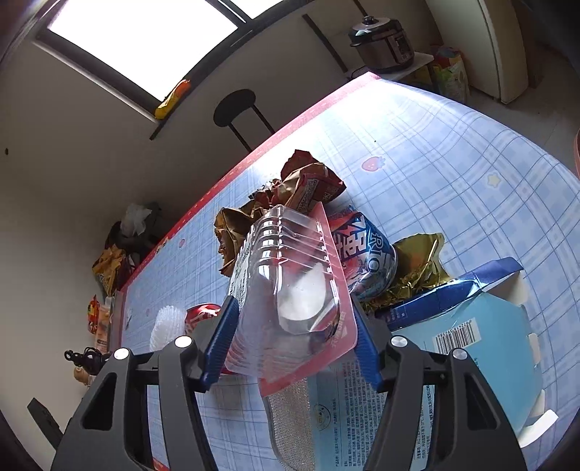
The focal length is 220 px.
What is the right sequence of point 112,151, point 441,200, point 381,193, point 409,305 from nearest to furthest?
1. point 409,305
2. point 441,200
3. point 381,193
4. point 112,151

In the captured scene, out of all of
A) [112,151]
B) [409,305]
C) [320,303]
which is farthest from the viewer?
[112,151]

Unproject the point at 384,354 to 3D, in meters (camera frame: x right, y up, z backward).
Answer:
(0.036, -0.043, -0.071)

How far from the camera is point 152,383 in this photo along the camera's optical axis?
6.0 cm

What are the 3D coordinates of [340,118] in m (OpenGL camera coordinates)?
(0.087, 0.205, -0.326)

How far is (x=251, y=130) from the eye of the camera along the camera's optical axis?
1157 millimetres

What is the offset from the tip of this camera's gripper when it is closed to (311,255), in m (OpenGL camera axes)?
(0.013, 0.027, -0.007)

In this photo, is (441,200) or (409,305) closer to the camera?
(409,305)

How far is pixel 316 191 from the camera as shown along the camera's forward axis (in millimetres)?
231

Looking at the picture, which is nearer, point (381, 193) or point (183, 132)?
point (381, 193)

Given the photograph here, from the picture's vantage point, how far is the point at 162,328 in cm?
31.2

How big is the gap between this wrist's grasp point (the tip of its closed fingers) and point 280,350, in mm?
29

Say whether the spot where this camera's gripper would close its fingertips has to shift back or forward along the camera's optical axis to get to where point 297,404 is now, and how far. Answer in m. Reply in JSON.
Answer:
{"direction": "forward", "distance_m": 0.038}

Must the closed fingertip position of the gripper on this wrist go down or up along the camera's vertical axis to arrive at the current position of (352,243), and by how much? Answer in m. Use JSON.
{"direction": "up", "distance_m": 0.035}

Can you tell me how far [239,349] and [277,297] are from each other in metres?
0.045

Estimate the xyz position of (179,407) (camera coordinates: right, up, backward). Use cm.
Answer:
(-3.0, -4.6, -4.3)

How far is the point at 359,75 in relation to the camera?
2.952 feet

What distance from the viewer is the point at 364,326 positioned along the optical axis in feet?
0.290

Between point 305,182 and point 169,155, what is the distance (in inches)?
47.55

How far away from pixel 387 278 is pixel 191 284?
1.202ft

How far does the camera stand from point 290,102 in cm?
109.9

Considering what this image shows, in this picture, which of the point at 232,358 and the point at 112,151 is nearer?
the point at 232,358

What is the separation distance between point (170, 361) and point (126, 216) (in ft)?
4.443

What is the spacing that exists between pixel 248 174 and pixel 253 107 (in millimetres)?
674

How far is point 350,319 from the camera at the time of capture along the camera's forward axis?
0.331 ft

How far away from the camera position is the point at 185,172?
1.211m
